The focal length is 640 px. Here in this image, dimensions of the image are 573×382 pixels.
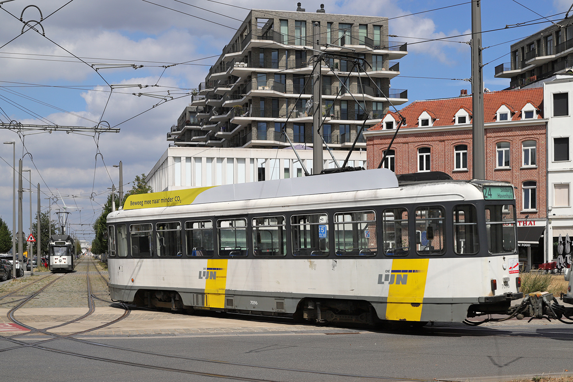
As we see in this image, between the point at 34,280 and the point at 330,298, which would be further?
the point at 34,280

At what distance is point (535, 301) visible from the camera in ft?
35.9

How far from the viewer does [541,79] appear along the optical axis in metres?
52.5

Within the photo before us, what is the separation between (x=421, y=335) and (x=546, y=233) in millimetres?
30732

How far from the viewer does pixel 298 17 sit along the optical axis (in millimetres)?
63844

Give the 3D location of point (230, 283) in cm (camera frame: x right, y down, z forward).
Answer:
(-127, 210, 1452)

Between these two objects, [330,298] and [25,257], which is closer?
[330,298]

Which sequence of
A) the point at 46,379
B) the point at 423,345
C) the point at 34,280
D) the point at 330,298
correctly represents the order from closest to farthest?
1. the point at 46,379
2. the point at 423,345
3. the point at 330,298
4. the point at 34,280

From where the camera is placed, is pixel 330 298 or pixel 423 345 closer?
pixel 423 345

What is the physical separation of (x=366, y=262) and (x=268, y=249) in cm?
254

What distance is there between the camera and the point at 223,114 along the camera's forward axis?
7600 cm

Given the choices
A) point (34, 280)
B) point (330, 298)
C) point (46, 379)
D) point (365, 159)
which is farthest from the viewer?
point (365, 159)

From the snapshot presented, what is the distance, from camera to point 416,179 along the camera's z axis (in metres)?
12.3

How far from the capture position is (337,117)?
65.6 m

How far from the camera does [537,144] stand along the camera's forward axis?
3962 centimetres

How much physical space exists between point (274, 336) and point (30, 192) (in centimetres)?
4730

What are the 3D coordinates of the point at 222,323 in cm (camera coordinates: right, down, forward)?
(-140, 290, 1402)

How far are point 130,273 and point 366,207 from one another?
7717 millimetres

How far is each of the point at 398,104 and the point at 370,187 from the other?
58939mm

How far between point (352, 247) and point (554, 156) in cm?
3105

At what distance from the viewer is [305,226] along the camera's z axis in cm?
1320

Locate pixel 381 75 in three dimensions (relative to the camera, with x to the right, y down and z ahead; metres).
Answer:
(9.90, -12.06, 67.12)

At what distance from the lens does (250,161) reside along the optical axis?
190 feet
